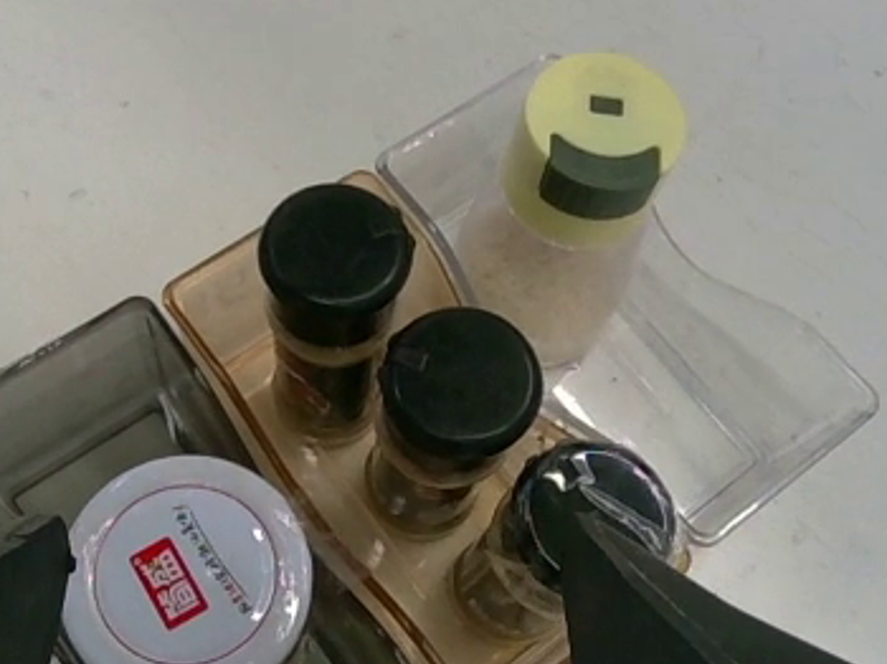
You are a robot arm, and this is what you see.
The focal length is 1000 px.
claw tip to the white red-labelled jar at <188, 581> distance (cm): 9.7
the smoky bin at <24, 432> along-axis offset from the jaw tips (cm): 12.0
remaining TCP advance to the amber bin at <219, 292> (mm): 154
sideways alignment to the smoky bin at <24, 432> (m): left 0.100
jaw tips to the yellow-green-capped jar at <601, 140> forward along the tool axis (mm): 156
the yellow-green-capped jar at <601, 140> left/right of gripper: right
